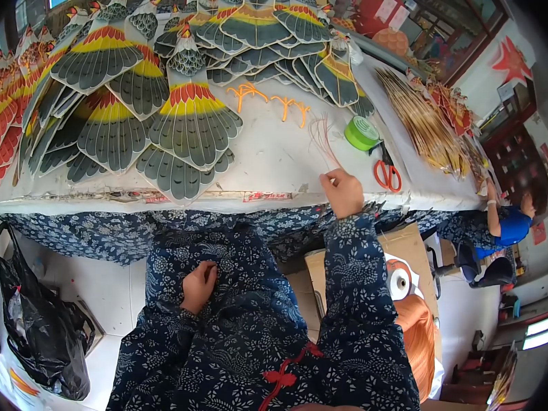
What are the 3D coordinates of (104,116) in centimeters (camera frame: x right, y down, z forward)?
(-37.3, -20.1, 32.6)

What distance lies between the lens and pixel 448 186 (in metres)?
0.768

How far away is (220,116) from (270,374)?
0.507 m

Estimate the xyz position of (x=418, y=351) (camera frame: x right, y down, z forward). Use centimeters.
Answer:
(58.0, 56.8, 53.5)

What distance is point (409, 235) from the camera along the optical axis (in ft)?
2.890

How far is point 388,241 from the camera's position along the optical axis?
80.1 cm

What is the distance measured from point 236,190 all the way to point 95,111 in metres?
0.396

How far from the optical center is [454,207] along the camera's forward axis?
0.849 meters

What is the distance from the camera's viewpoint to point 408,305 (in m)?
0.605

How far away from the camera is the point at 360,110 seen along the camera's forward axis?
2.245 ft

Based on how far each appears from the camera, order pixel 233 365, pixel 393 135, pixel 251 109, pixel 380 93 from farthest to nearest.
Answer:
pixel 380 93 > pixel 393 135 > pixel 251 109 > pixel 233 365

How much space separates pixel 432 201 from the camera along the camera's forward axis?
2.233ft

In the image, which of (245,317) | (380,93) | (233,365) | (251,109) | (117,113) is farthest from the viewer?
(380,93)

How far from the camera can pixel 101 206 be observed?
14.02 inches

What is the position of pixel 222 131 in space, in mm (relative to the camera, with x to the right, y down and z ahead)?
(-110, -160, 428)

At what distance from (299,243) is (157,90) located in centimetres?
76.5

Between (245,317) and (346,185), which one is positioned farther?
(245,317)

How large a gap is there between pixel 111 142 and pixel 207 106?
22.9cm

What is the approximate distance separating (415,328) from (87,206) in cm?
115.7

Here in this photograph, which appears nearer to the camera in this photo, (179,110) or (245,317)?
(179,110)

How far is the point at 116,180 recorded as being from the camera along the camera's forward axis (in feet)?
1.126

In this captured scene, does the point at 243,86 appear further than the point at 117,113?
Yes

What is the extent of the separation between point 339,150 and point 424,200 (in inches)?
16.13
